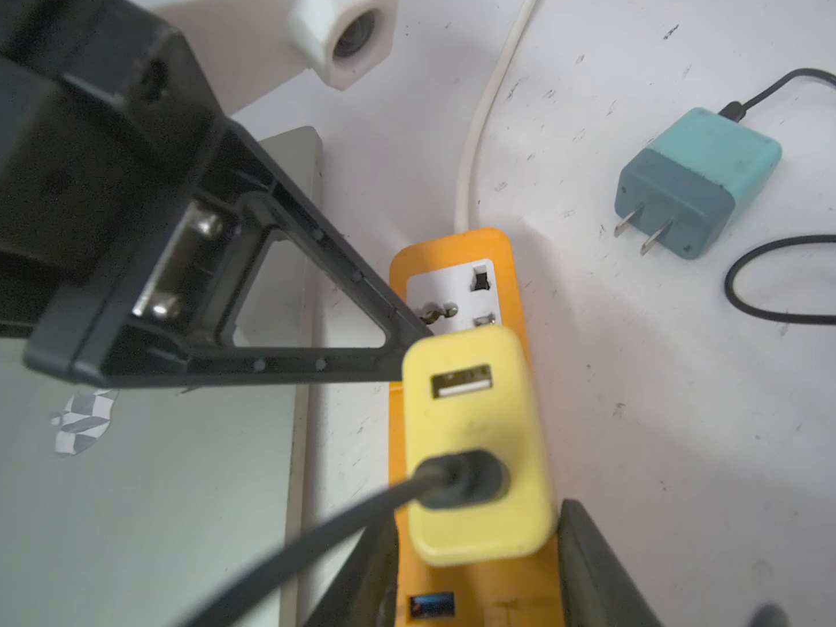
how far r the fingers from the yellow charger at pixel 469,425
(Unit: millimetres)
28 mm

